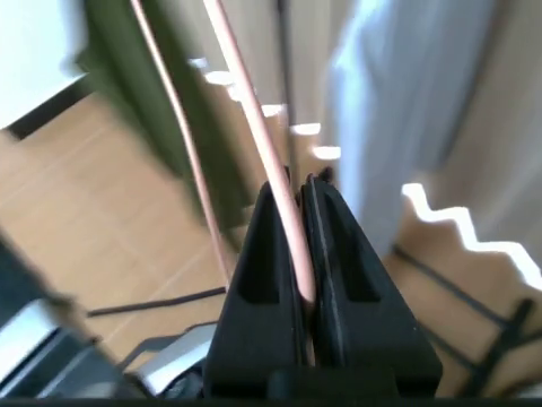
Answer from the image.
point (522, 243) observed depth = 101.8 centimeters
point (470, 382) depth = 97.5 centimeters
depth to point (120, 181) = 146.2 centimeters
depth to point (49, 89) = 182.0 centimeters
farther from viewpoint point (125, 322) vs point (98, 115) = point (98, 115)
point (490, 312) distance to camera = 105.3 centimeters
